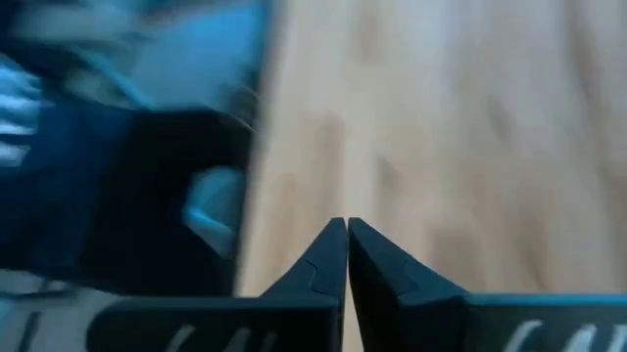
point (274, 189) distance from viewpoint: 0.34 metres
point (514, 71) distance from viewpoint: 0.30 metres
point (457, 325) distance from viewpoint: 0.04 metres
